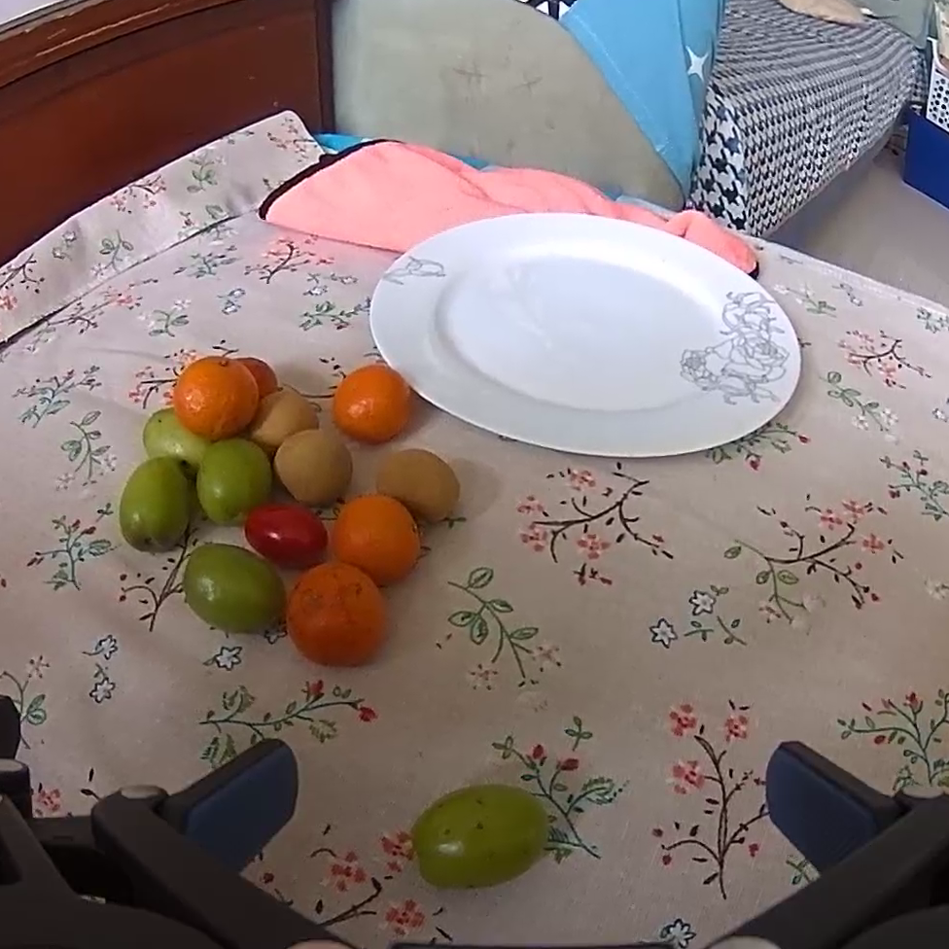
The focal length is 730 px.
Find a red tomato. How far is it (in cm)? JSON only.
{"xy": [289, 535], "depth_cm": 23.6}
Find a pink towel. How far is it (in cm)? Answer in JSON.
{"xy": [392, 197], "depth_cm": 38.2}
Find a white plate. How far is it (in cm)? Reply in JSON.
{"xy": [576, 333], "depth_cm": 33.1}
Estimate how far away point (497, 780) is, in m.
0.207
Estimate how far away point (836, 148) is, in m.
0.908
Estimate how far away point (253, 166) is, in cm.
44.1
